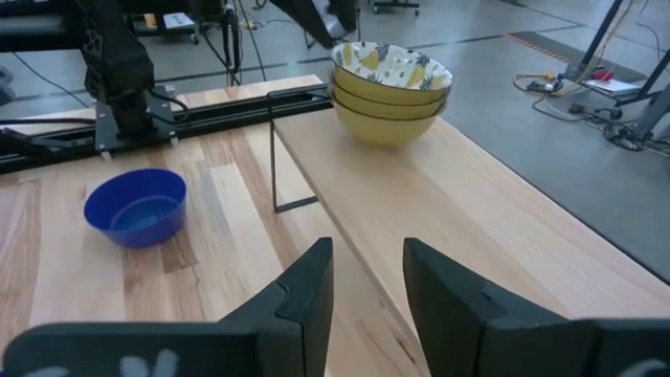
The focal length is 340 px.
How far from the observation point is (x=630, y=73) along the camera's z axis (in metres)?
3.16

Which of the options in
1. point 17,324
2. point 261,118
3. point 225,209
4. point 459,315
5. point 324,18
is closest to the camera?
point 459,315

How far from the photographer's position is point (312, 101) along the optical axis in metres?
0.71

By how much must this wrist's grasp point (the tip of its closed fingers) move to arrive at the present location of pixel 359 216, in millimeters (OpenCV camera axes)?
(8, 3, 175)

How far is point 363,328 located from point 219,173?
0.33 m

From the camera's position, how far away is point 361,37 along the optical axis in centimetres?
381.2

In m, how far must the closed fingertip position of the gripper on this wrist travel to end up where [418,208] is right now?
0.20

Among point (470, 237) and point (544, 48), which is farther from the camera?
point (544, 48)

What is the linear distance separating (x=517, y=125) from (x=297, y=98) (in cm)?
237.6

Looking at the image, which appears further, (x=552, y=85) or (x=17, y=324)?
(x=552, y=85)

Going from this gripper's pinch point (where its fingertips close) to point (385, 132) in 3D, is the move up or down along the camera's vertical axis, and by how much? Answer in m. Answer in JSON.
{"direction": "up", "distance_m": 0.072}

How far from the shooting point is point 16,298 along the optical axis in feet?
1.20

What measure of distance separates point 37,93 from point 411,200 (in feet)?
9.05

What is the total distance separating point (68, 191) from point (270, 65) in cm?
268.1

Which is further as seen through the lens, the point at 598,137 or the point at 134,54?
the point at 598,137

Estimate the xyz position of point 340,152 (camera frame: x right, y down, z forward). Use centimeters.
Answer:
(0.4, -3.9, 35.2)

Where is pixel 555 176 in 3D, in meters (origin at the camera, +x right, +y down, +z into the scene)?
(1.375, -0.089, 2.124)

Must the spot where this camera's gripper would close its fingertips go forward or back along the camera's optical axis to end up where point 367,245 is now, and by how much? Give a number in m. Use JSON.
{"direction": "forward", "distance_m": 0.152}

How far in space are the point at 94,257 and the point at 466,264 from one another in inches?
16.74

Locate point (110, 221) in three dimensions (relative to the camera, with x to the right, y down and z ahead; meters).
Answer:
(-0.301, 0.041, 0.448)

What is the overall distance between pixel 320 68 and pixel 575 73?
2.33 meters

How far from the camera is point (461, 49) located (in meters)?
3.71

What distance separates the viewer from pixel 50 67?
244.8 centimetres

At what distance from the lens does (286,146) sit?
364 mm

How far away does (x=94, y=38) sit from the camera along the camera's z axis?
46.5 centimetres

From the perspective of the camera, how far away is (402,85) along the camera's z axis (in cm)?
37.5

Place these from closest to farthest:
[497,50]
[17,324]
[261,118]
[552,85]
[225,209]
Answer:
[17,324] → [225,209] → [261,118] → [552,85] → [497,50]
